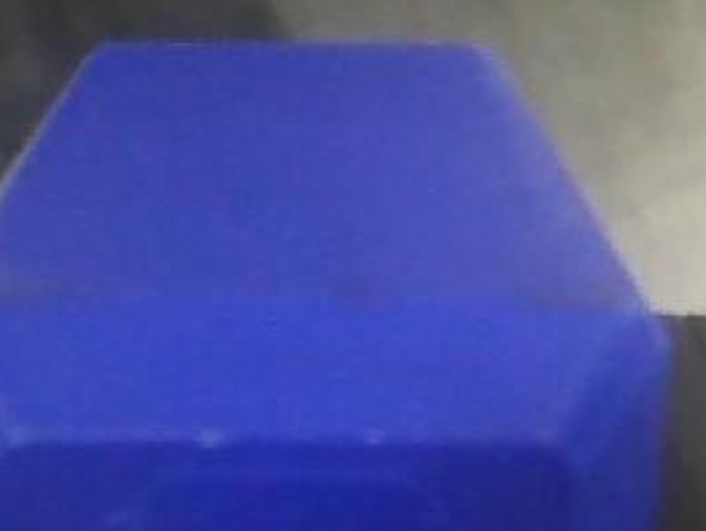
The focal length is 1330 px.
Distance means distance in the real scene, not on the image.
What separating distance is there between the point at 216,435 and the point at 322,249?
0.018 meters

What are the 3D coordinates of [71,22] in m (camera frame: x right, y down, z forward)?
(-0.043, -0.037, 0.200)

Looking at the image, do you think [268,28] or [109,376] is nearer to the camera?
[109,376]

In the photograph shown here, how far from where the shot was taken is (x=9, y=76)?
0.199 meters

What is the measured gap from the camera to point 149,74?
0.436ft

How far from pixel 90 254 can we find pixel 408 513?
26 millimetres

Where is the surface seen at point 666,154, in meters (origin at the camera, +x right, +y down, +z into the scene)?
(0.050, -0.018, 0.220)

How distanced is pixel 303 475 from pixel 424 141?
1.52 inches

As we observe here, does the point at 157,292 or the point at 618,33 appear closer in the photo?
the point at 157,292

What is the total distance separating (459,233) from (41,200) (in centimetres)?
2.9

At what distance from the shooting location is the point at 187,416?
0.073 metres

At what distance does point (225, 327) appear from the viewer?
3.09 inches

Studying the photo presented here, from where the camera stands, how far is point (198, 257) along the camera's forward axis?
0.085 m

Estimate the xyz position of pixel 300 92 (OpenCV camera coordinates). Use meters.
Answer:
(-0.005, -0.016, 0.120)

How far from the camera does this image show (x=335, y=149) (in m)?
0.104

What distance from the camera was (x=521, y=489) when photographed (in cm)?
7.4

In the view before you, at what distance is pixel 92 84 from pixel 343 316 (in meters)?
0.056

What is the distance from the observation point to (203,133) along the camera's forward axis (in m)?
0.108

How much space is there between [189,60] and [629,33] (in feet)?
0.330

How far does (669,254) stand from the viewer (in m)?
0.221
